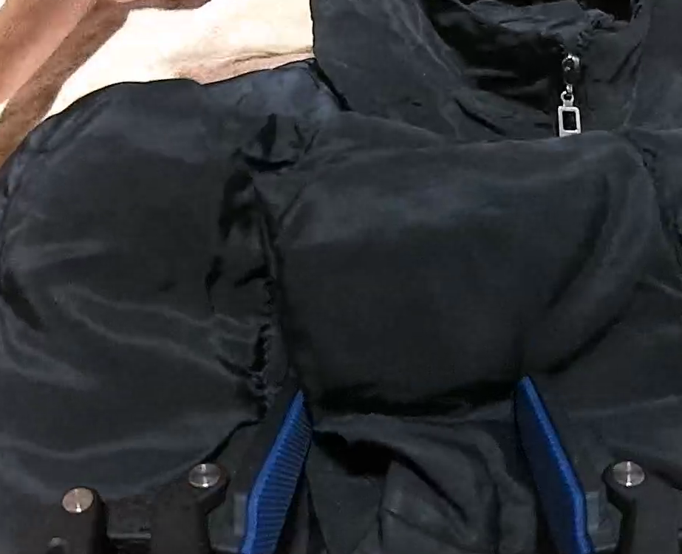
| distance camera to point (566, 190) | 10 cm |
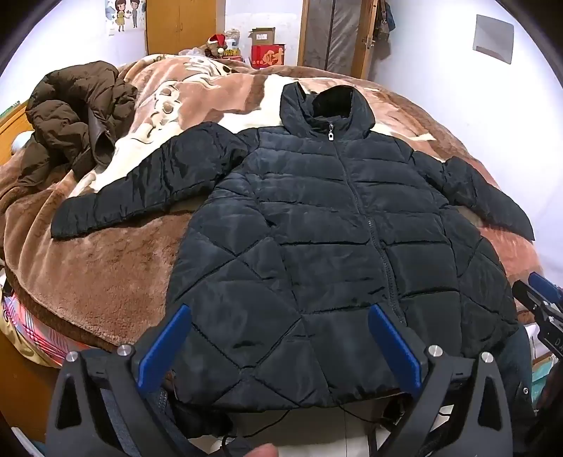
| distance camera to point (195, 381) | 14 cm |
